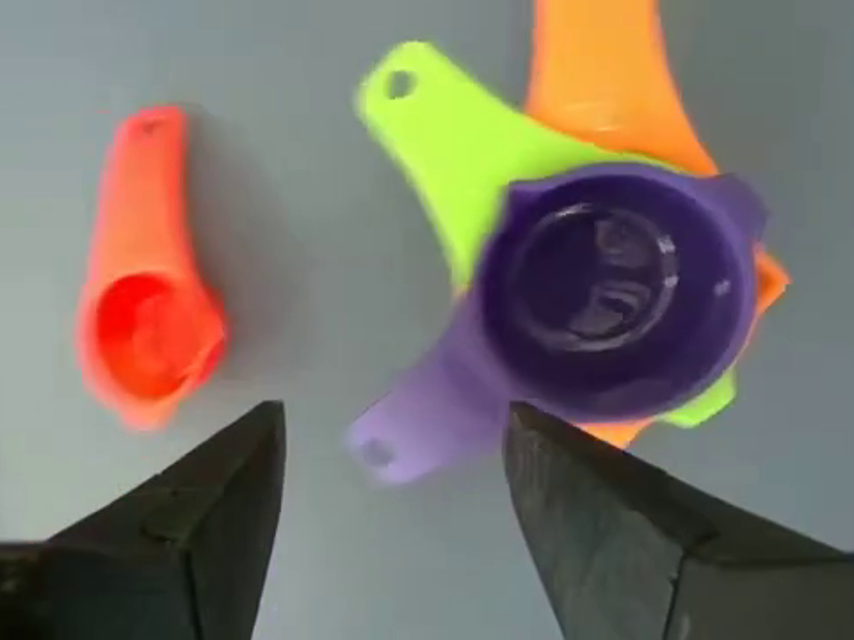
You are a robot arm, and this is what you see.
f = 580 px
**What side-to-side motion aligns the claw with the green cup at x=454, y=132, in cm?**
About 2.5 cm to the right, I think.

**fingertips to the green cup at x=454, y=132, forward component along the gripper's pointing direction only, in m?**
Approximately 0.098 m.

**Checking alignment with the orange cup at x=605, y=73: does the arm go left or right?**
Right for the orange cup at x=605, y=73.

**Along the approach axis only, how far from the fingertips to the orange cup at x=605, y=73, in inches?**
About 3.7 in, forward only.

